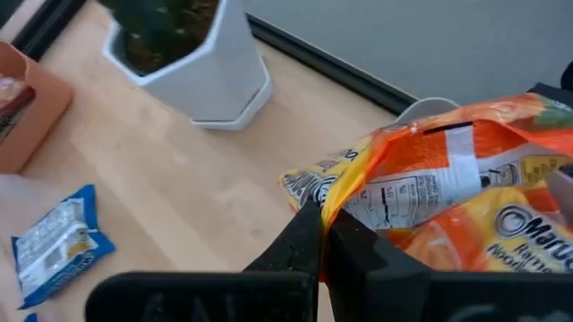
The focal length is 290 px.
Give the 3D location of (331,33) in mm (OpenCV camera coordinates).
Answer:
(57, -167, 372)

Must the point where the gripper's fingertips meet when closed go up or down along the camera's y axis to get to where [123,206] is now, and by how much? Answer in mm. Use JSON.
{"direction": "down", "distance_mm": 42}

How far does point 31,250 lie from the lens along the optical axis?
0.392 meters

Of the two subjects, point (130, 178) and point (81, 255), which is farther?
point (130, 178)

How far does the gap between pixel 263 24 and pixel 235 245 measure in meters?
0.293

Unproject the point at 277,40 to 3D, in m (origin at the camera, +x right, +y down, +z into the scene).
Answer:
(-0.014, -0.160, 0.378)

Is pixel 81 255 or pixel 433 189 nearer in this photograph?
pixel 433 189

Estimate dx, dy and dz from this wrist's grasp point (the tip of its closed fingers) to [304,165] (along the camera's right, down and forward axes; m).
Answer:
(0.010, -0.016, 0.230)

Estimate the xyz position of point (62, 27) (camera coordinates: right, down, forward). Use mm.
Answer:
(-440, -265, 559)

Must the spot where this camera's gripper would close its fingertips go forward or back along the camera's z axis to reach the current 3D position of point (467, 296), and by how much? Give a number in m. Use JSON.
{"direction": "back", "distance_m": 0.074}

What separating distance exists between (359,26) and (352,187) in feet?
1.090

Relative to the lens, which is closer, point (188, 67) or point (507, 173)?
point (507, 173)

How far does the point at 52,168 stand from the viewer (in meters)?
0.468

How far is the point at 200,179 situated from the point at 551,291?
371 mm

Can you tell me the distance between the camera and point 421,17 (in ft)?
1.128

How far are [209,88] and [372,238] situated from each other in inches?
9.99

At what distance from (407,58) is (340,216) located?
305mm

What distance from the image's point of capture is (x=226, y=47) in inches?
10.36

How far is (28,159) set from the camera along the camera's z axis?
1.592ft

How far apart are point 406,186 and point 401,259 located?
0.055 meters

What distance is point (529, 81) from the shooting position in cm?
28.7

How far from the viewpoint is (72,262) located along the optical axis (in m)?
0.368

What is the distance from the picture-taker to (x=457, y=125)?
0.355ft

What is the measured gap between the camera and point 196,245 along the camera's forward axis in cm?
35.3

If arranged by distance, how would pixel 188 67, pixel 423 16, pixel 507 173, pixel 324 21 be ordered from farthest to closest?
pixel 324 21
pixel 423 16
pixel 188 67
pixel 507 173

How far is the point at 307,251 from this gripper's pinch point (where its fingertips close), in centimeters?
4.3

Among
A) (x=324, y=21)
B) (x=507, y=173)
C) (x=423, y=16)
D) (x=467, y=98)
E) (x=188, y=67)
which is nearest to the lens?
(x=507, y=173)
